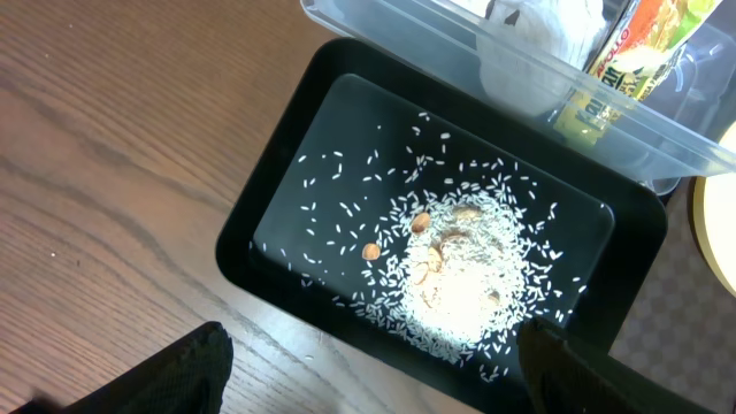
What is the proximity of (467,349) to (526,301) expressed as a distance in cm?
5.8

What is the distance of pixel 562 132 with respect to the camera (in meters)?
0.271

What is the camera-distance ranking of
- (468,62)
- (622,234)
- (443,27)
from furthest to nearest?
1. (622,234)
2. (468,62)
3. (443,27)

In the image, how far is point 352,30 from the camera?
0.281 m

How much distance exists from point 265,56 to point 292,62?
2.2 centimetres

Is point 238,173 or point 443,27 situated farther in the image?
point 238,173

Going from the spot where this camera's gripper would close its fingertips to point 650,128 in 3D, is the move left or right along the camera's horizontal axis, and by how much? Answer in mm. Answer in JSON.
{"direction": "right", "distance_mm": 148}

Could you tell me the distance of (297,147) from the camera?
288 mm

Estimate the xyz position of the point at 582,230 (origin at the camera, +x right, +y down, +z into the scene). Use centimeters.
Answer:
(16.5, 1.8, 29.0)

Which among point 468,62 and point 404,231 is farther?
point 404,231

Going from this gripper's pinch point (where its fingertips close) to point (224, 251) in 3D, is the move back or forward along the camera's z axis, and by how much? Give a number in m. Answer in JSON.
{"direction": "forward", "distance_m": 0.162}

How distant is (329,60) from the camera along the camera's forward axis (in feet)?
0.878

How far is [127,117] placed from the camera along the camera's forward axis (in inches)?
11.53

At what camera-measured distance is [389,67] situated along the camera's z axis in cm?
26.7

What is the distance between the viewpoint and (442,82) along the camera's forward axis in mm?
255

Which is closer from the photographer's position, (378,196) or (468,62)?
(468,62)

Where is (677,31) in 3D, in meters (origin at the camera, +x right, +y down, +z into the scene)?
(0.203, -0.117, 0.245)

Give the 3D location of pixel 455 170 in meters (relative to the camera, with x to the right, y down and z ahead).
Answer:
(0.066, -0.029, 0.290)

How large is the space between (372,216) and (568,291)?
164mm

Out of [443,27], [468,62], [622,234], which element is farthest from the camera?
[622,234]

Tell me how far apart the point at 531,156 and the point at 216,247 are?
238 millimetres

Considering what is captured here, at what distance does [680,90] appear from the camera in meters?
0.291

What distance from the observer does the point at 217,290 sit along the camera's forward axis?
0.290 metres

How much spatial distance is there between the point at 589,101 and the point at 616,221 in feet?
0.420

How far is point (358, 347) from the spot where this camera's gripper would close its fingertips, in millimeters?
174

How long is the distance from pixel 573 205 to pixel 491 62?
137 mm

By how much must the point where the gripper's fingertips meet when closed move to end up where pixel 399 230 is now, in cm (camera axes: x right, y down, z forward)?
(2.3, -1.6, 19.3)
